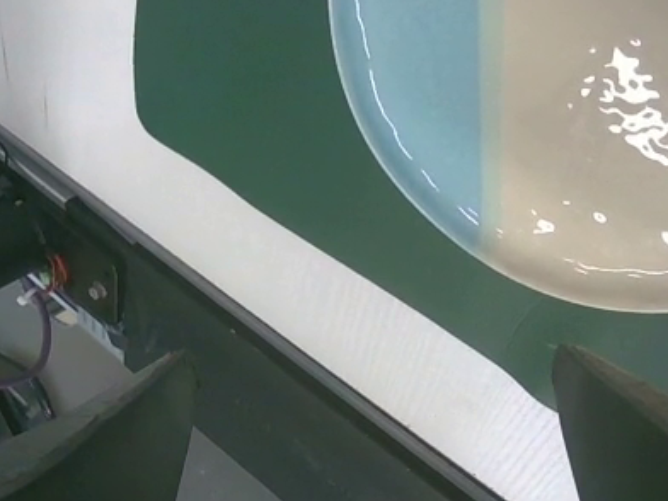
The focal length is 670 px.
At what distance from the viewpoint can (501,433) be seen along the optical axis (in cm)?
33.2

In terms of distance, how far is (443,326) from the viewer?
12.58 inches

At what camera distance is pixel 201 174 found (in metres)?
0.381

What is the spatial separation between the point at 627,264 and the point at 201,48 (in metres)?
0.223

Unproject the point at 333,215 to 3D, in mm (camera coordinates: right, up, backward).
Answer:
(0, 17, -330)

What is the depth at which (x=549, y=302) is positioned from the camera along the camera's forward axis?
0.904ft

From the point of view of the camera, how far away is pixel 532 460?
327 mm

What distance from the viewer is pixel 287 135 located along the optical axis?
0.324 meters

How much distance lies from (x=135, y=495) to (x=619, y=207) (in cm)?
18.8

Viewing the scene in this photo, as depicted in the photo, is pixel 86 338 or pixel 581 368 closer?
pixel 581 368

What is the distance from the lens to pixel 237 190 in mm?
366

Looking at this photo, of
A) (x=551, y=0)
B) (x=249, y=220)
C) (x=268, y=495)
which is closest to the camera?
(x=551, y=0)

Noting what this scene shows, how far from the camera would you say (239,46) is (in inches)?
12.46

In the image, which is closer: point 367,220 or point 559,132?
point 559,132

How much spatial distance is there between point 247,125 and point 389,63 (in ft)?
0.330

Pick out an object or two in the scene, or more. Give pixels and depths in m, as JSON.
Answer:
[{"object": "metal rail", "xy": [249, 358], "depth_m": 0.434}]

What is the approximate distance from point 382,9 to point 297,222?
128 mm

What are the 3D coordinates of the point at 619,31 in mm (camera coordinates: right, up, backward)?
(90, 69, -205)
